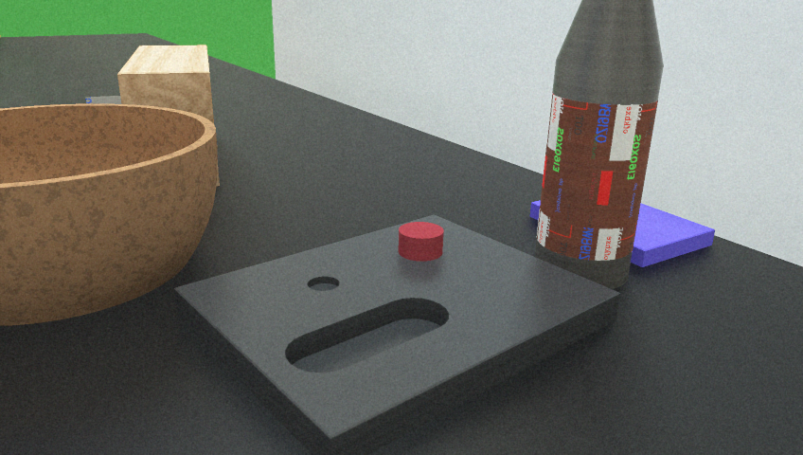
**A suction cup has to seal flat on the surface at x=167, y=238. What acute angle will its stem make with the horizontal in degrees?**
15 deg

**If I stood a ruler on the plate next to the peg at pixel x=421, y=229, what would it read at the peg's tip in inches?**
0.4 inches

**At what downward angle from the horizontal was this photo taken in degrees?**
22 deg

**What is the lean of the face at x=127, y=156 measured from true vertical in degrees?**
11 deg

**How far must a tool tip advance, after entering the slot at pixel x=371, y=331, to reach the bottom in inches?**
0.4 inches

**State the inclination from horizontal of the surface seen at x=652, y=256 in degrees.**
90 deg

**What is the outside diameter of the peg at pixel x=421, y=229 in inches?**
0.8 inches

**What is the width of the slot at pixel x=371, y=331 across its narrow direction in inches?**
1.0 inches

